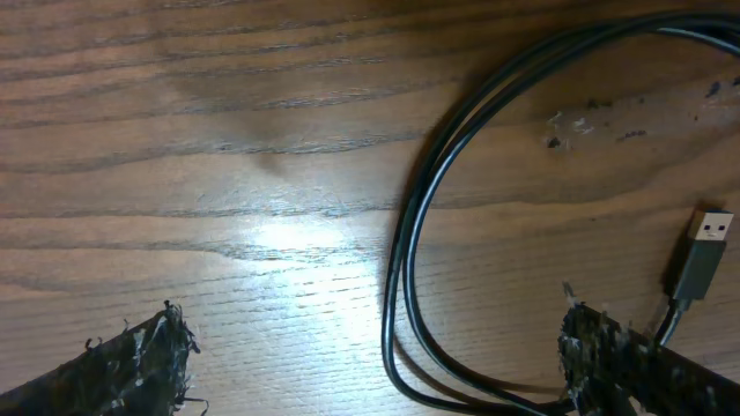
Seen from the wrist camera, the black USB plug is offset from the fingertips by 13.5 centimetres right.
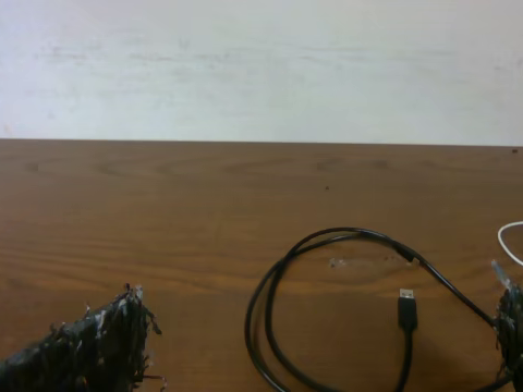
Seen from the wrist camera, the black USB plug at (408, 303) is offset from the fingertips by 8.1 centimetres right.
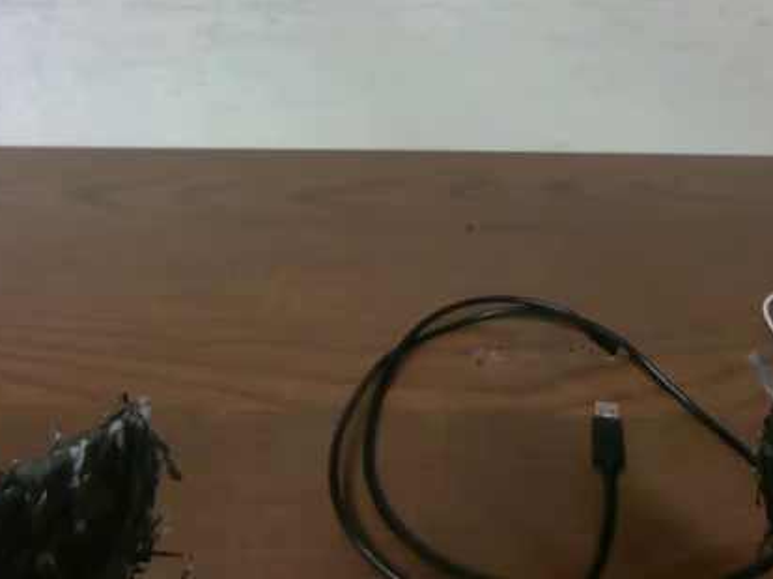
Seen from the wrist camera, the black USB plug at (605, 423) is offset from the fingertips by 8.1 centimetres right.
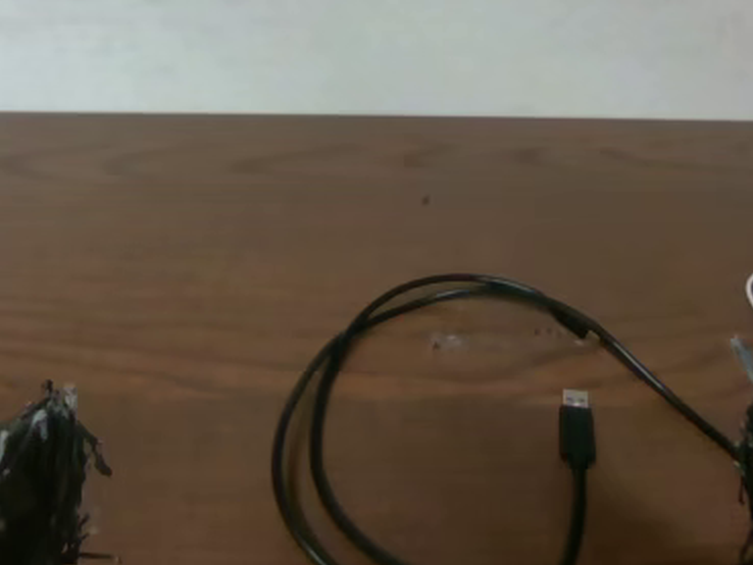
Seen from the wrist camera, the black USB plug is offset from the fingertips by 8.1 centimetres right.
